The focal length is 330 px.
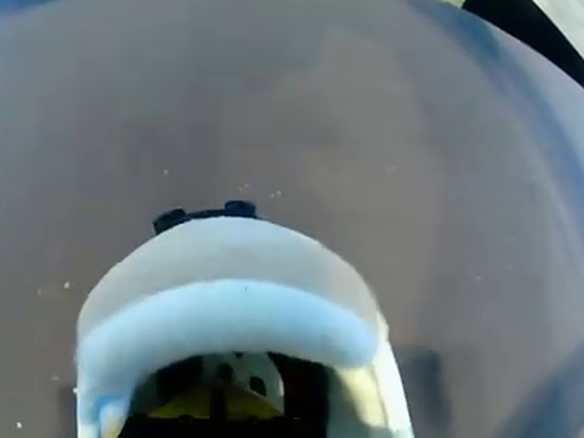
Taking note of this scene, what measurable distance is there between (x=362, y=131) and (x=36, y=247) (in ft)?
0.656

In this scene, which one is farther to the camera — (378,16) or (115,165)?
(378,16)

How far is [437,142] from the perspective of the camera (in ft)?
0.685

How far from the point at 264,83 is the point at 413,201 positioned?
0.374ft

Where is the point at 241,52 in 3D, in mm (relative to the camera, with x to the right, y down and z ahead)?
(-28, -113, 199)

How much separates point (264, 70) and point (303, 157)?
6.7 cm

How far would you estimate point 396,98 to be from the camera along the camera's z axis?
0.698 ft

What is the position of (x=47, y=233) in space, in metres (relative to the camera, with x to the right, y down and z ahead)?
(-0.128, 0.005, 0.139)

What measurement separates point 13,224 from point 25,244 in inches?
0.66

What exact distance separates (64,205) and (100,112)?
0.062 meters

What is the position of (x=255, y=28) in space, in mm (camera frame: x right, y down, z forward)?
(-19, -138, 209)

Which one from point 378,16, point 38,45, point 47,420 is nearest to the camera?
point 47,420

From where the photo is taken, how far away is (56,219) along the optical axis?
142 millimetres

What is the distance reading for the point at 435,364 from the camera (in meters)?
0.162

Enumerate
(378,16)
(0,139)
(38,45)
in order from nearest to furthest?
(0,139), (38,45), (378,16)

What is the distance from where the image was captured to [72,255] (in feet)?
0.455

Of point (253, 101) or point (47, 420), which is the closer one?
point (47, 420)

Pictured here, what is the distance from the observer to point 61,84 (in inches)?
6.59

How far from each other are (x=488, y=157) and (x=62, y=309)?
0.972ft

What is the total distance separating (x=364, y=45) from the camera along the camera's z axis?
0.738ft

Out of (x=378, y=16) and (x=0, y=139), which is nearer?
(x=0, y=139)

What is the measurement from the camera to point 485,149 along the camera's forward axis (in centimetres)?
22.1

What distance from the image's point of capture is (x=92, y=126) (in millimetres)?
162
